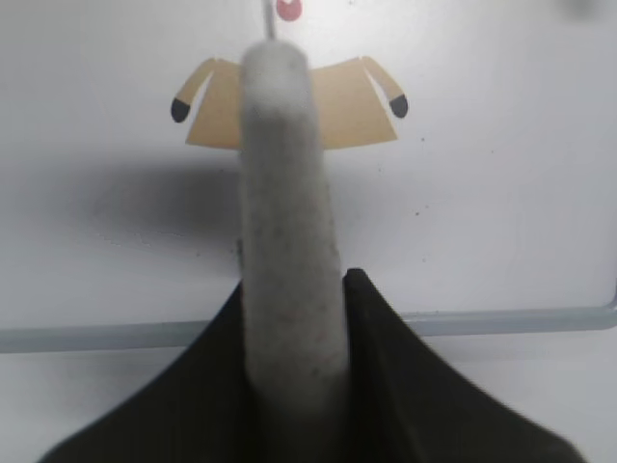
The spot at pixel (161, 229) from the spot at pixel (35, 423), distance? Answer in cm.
8.9
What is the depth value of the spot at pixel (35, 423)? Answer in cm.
16.6
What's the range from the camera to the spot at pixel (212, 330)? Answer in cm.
9.1
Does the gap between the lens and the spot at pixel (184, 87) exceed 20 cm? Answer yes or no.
No.
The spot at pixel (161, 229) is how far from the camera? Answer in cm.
14.2
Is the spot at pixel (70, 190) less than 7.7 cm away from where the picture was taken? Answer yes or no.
No.
